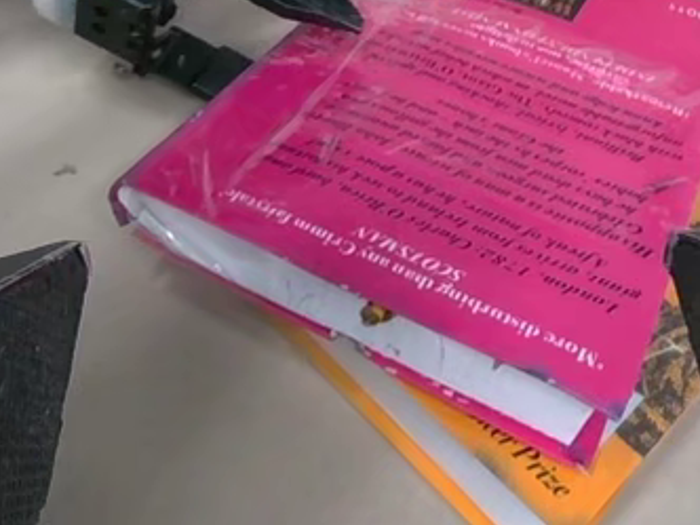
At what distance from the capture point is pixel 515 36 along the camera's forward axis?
0.331 metres

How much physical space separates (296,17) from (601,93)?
11.8cm

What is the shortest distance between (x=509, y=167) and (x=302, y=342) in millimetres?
91

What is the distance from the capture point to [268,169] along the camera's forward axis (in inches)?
10.45

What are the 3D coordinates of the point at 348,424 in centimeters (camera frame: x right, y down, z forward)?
(-0.1, 5.1, 27.1)

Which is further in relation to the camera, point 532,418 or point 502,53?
point 502,53

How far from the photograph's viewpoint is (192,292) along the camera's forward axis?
0.957 ft

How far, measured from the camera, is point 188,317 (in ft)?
0.935

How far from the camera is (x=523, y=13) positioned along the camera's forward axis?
0.342 metres

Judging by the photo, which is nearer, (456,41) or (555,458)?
(555,458)

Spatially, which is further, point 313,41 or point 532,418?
point 313,41

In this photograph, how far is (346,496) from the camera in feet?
0.842

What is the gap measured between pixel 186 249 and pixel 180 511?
7.8 cm

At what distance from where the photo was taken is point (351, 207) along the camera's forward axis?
0.847 feet

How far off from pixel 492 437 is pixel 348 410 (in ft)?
0.153

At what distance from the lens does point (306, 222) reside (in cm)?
25.2

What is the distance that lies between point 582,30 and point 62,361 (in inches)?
11.73

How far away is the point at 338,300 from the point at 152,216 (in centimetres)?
6.5

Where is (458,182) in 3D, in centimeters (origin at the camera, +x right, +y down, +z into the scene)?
(3.5, -2.6, 27.2)

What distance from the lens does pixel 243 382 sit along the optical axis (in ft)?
0.897

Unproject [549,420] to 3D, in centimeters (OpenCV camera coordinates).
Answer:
(5.5, 4.4, 24.3)
